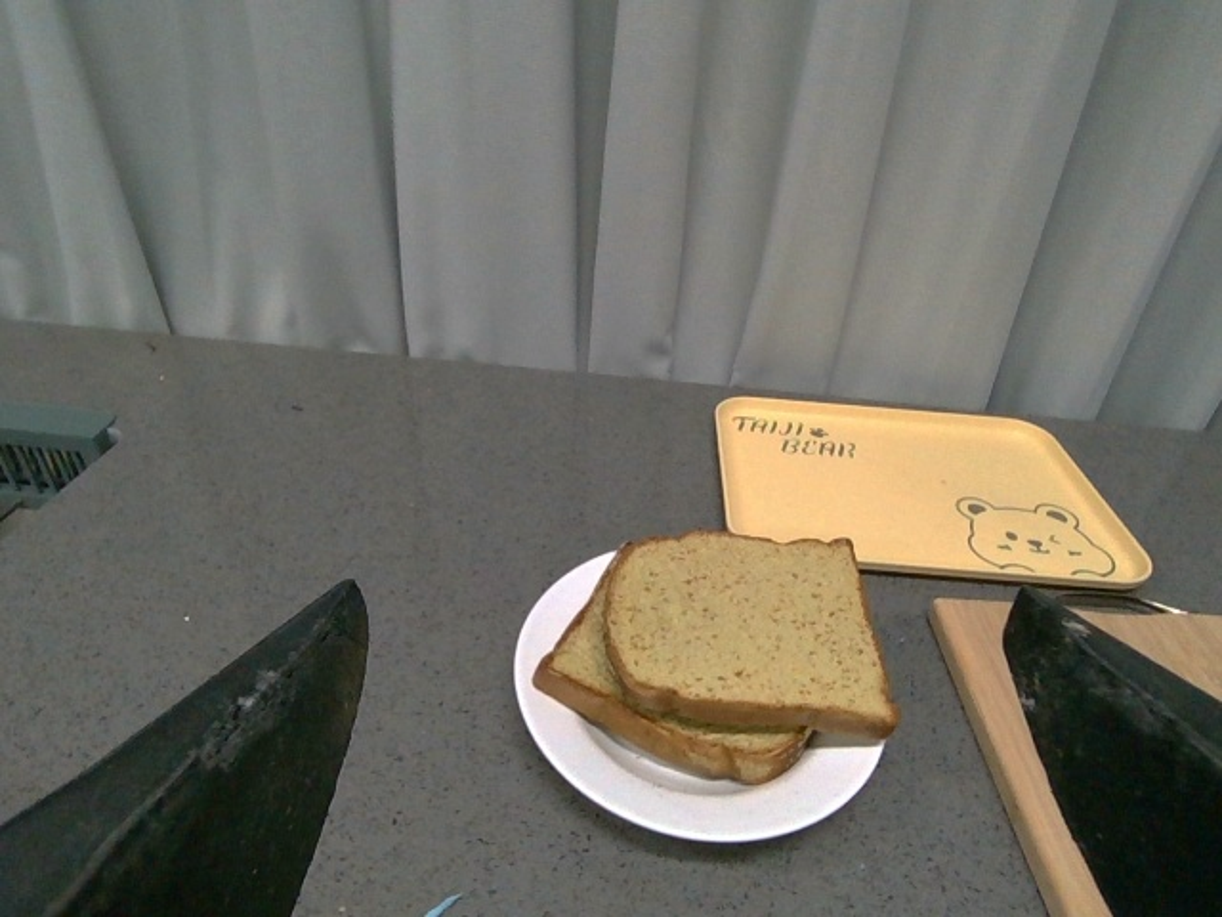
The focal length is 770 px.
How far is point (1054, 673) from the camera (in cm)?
8.8
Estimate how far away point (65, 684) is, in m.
0.418
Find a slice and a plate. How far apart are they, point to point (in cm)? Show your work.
Slice: pixel (732, 629), depth ~ 38.8 cm
Plate: pixel (676, 803), depth ~ 35.2 cm
Offset across the image ~ 8.0 cm
Depth offset = 38.8 - 35.2 = 3.6 cm
Total distance = sqrt(offset across the image**2 + depth offset**2) = sqrt(8.0**2 + 3.6**2) = 8.8 cm
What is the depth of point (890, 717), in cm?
36.6
